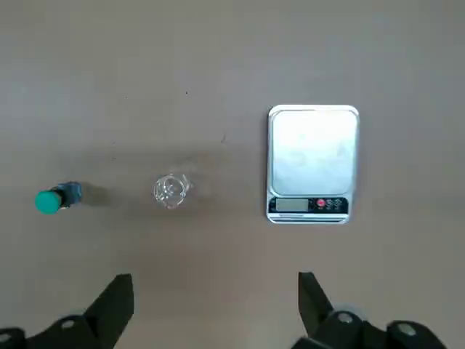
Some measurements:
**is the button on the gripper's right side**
No.

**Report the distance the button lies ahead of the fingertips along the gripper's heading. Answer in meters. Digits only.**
0.274

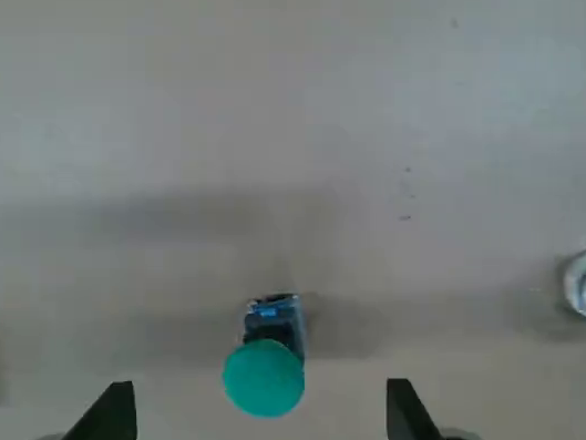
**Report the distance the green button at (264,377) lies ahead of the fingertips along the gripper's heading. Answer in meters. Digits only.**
0.045

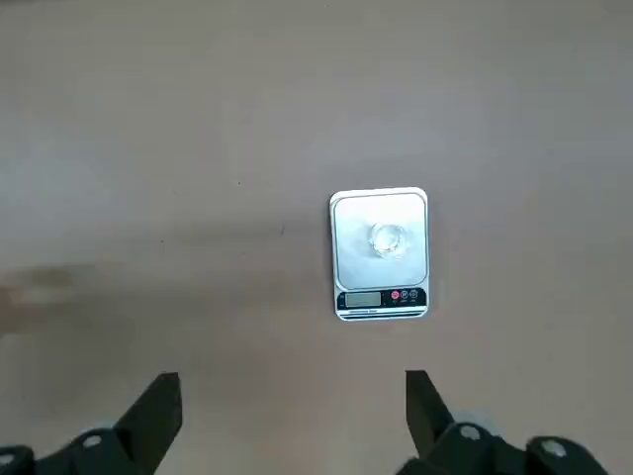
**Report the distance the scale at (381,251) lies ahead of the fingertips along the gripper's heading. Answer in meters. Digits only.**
0.418

